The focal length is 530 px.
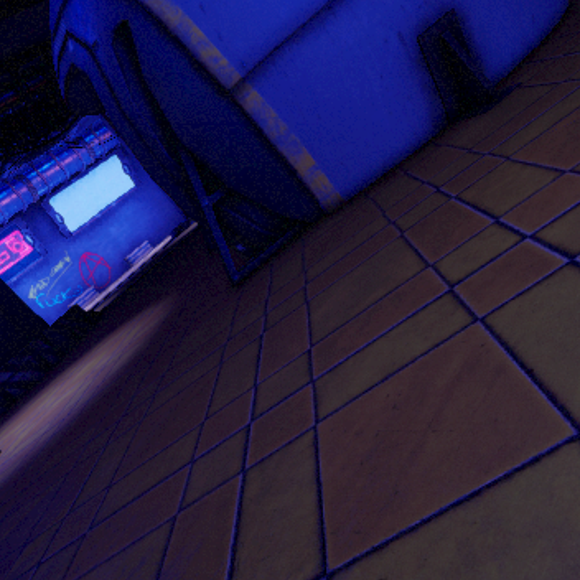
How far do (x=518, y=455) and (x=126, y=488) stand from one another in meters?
2.70

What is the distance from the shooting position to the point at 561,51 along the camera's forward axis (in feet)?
17.7

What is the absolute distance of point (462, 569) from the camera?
1.33 meters

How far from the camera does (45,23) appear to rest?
2111 cm

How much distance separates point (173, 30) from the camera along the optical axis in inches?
222

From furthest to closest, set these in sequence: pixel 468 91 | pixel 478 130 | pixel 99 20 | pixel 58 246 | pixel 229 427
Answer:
pixel 58 246
pixel 99 20
pixel 468 91
pixel 478 130
pixel 229 427

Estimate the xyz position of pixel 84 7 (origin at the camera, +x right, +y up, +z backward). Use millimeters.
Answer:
(-2338, 3187, -6314)

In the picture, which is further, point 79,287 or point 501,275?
point 79,287

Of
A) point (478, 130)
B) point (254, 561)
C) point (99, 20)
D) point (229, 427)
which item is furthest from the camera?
point (99, 20)

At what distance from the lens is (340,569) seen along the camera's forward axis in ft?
5.26

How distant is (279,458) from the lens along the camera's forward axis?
7.94ft

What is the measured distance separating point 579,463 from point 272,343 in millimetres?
2649

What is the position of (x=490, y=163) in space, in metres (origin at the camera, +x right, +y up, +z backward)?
(1.48, 0.91, -3.97)

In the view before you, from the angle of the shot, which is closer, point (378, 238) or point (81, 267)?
point (378, 238)

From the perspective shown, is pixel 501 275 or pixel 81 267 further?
pixel 81 267

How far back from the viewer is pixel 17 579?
334 cm

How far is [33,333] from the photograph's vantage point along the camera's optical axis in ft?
57.5

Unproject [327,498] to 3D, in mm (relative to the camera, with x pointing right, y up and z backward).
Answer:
(141, -797, -1942)

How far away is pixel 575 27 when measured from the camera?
5.88 m

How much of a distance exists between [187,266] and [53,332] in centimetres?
577

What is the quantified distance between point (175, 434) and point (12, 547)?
66.5 inches

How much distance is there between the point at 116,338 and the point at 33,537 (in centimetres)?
687

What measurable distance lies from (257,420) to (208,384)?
4.04 ft
